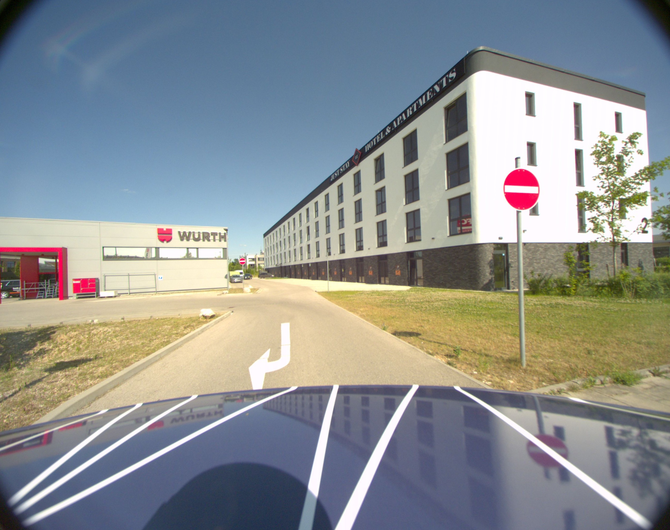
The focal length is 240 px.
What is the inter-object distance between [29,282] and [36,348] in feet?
76.3

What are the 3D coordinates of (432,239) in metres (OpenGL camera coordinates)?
(7.04, 2.07, -17.17)

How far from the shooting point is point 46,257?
73.5ft

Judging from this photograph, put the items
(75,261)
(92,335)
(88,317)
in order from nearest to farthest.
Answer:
(92,335)
(88,317)
(75,261)

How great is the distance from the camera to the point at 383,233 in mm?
22590

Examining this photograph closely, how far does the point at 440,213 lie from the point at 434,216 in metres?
0.49

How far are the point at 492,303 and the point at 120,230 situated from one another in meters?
28.9

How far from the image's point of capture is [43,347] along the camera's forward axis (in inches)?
313

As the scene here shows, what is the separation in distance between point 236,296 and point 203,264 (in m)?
9.07

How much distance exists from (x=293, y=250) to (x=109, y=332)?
41711 mm

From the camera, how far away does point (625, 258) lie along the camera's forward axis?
1744 centimetres

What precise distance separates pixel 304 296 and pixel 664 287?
16.0 m

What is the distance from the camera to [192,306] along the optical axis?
14275 mm

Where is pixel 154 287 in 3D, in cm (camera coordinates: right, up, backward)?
(-1729, -186, -2243)

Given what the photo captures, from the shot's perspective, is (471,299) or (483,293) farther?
(483,293)

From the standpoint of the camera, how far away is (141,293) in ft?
72.2

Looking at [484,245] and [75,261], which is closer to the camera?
[484,245]

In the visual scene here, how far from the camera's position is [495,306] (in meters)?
8.65

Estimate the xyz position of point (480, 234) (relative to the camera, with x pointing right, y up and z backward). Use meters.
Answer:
(8.58, 1.99, -14.03)

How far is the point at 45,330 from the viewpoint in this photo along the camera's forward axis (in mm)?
9310

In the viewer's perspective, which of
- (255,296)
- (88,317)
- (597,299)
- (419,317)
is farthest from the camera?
(255,296)

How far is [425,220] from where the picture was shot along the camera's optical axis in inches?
697
